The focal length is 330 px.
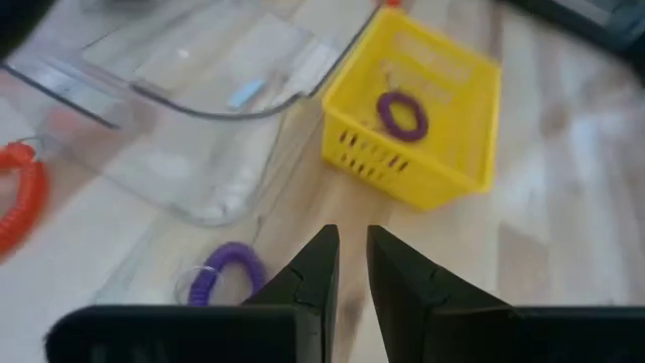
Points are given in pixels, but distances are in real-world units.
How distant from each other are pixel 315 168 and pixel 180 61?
141 millimetres

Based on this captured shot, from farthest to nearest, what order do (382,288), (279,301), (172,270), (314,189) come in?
(314,189) → (172,270) → (382,288) → (279,301)

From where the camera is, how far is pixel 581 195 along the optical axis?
0.31 meters

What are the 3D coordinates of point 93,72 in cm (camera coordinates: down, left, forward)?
(-8.0, 16.5, 23.0)

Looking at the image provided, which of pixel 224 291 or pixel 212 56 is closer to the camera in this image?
pixel 224 291

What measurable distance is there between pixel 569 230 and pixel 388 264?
0.910ft

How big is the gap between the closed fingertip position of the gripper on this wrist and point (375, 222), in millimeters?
121

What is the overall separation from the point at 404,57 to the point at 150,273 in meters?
0.26

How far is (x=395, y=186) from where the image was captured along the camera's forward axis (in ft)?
0.74

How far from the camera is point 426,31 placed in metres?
0.28

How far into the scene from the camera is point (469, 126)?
0.864 feet

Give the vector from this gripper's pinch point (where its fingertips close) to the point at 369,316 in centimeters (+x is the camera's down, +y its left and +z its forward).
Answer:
(5.8, -1.6, 8.1)

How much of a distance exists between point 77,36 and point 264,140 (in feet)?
0.54

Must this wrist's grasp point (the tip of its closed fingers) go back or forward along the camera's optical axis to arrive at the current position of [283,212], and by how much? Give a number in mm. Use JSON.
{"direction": "forward", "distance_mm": 102}

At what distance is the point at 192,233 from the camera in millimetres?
189

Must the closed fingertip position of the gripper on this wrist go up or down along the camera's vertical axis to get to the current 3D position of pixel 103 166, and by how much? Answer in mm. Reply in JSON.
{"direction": "up", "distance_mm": 30}

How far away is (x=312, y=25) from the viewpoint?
33.8 cm

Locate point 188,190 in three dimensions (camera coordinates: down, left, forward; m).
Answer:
(0.003, 0.084, 0.202)

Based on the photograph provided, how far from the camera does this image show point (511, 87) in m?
0.38

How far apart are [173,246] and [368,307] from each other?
11.7 cm

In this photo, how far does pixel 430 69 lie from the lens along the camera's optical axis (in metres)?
0.29

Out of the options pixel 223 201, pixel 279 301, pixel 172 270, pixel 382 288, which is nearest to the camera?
pixel 279 301

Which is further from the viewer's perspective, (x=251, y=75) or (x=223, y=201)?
(x=251, y=75)

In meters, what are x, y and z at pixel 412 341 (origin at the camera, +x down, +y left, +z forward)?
(0.033, -0.018, 0.068)

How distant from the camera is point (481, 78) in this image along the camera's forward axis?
0.28m

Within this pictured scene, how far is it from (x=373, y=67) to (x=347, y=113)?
0.203 ft
